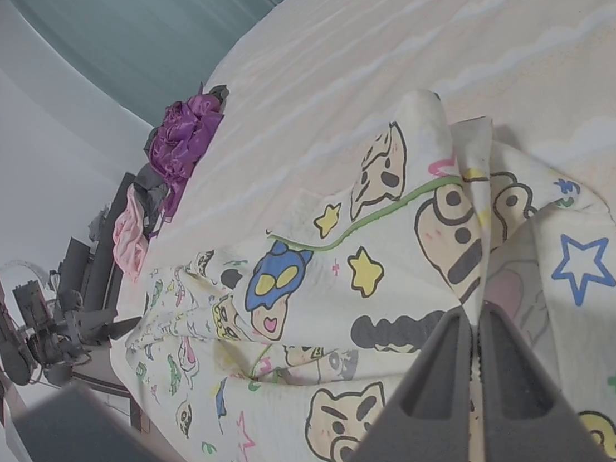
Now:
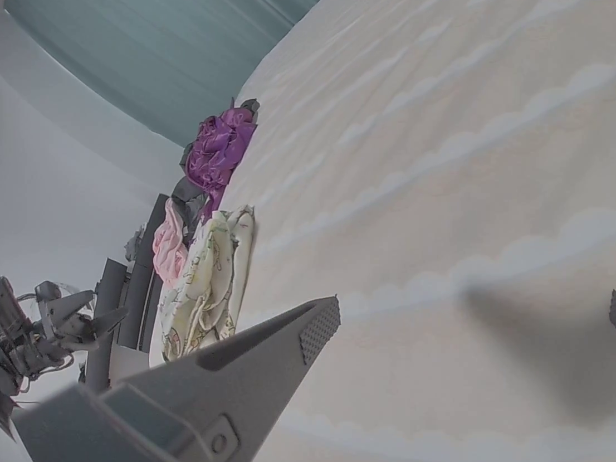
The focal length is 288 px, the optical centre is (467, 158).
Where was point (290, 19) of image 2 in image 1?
[274, 1]
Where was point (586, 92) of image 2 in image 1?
[591, 152]
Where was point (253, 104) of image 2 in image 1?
[222, 91]
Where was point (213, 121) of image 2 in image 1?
[179, 106]
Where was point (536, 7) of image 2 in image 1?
[537, 31]
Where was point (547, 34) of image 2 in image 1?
[549, 68]
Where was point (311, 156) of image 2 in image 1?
[273, 169]
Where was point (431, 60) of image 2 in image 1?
[411, 77]
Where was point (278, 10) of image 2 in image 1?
out of view
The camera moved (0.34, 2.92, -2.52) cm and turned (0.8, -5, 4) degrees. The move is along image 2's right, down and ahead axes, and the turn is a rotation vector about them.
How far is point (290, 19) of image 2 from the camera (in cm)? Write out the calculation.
In image 1: (274, 1)
Lens distortion: too large to triangulate
Depth ≈ 137.6 cm
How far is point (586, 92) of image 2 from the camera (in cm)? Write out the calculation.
In image 1: (591, 152)
Lens distortion: too large to triangulate
Depth ≈ 14.2 cm
